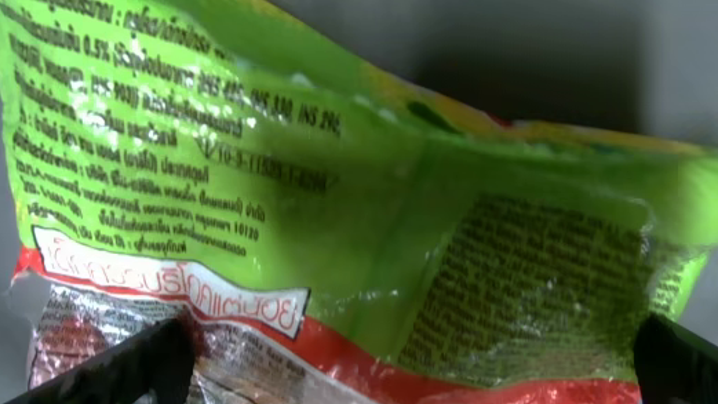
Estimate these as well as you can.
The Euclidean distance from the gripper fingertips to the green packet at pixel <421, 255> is 0.9 inches.
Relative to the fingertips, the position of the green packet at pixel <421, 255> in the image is higher.
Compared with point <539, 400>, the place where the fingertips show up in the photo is higher.
